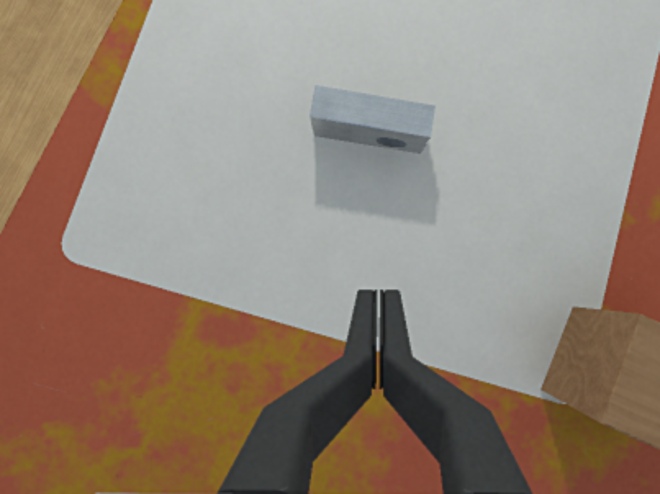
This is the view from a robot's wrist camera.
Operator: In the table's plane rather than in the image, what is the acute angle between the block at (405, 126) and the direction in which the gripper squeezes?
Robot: around 8°
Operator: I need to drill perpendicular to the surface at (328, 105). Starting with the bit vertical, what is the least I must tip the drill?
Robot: around 0°
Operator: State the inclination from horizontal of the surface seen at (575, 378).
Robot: around 90°
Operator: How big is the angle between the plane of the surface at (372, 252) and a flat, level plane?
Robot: around 0°
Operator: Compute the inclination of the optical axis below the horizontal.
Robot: around 86°
